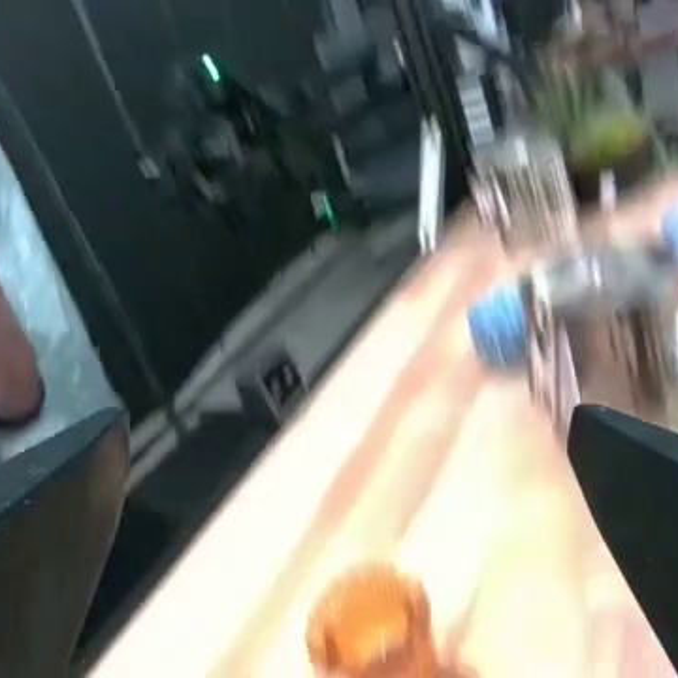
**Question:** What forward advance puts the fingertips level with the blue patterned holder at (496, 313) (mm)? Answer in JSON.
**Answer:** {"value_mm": 319}

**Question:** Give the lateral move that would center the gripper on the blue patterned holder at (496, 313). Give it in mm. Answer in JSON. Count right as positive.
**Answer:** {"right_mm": 123}

